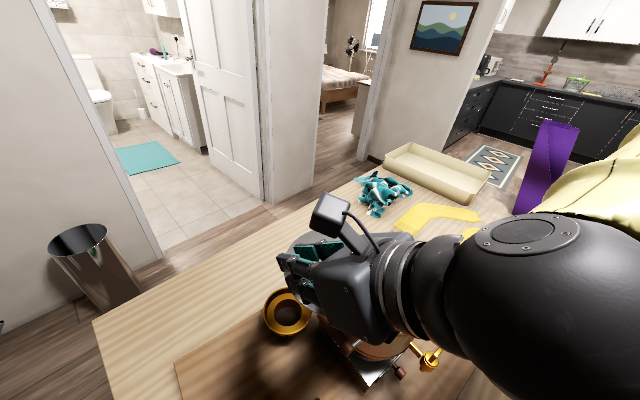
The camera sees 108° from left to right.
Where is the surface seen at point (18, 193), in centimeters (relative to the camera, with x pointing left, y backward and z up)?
(122.0, -95.0, 2.6)

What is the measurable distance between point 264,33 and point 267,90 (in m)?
0.305

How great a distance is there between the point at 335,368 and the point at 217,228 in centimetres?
157.4

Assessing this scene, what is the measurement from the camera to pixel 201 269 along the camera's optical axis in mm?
649

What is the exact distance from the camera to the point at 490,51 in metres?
4.150

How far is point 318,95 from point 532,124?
381.9 centimetres

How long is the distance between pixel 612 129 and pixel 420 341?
4.757 metres

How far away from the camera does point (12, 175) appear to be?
0.916 m

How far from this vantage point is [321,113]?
4.358m

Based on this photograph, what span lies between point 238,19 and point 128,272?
154.7cm

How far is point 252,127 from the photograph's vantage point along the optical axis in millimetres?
1751

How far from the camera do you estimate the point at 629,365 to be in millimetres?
70

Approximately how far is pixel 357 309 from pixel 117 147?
3507mm

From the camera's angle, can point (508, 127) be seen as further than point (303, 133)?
Yes

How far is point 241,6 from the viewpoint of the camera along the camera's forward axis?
4.400 feet

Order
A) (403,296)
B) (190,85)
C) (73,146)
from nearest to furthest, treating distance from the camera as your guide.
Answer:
(403,296), (73,146), (190,85)

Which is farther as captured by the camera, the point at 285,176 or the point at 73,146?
the point at 285,176

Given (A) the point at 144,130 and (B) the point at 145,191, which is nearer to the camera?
(B) the point at 145,191

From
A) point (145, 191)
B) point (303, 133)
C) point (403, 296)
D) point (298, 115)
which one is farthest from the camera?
point (145, 191)

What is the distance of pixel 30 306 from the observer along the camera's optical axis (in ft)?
3.805

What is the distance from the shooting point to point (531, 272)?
87 mm

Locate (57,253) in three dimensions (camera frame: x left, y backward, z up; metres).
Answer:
(1.159, -1.037, -0.236)

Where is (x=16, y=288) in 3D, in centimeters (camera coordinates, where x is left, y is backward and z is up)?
(140.6, -108.8, -41.0)
